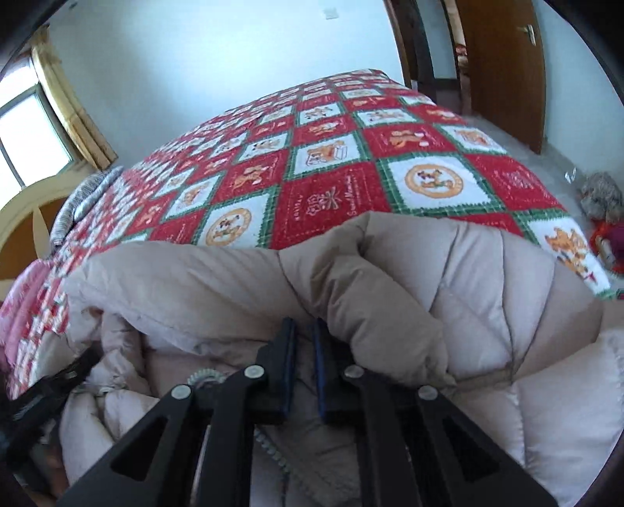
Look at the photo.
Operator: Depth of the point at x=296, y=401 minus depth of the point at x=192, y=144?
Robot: approx. -19.1 inches
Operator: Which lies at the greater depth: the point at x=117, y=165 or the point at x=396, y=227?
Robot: the point at x=117, y=165
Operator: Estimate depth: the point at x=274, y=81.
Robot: approx. 56.1 inches
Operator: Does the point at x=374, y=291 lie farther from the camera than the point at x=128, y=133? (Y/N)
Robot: N
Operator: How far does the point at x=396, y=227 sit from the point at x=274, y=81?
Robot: approx. 76.4 inches
